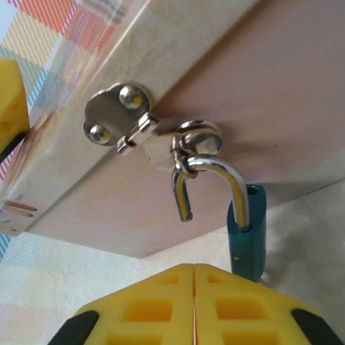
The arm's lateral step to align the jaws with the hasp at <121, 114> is 19 mm left.
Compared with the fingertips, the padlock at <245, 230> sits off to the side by 15 mm right.
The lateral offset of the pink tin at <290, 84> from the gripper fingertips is 24 mm right.
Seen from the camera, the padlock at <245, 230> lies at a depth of 89 mm.
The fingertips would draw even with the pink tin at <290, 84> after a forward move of 6 mm.
